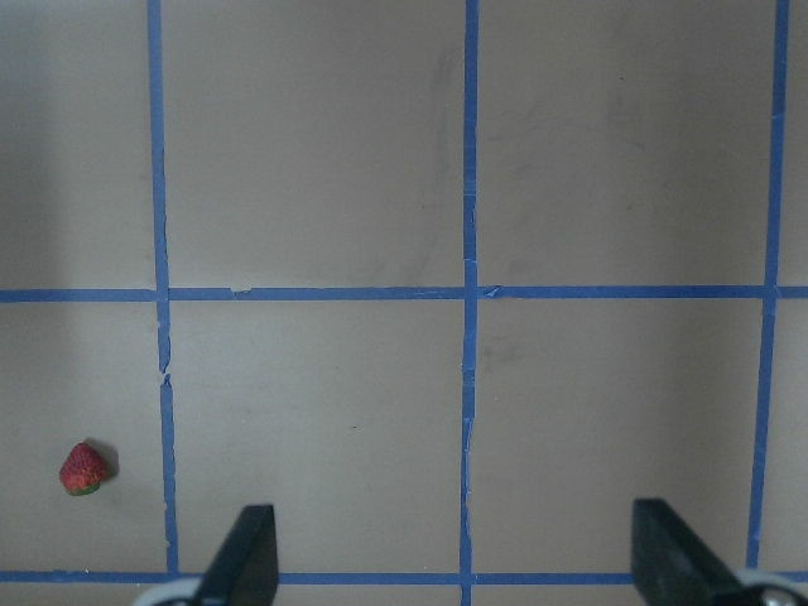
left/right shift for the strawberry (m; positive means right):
-0.26
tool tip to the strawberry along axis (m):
0.28
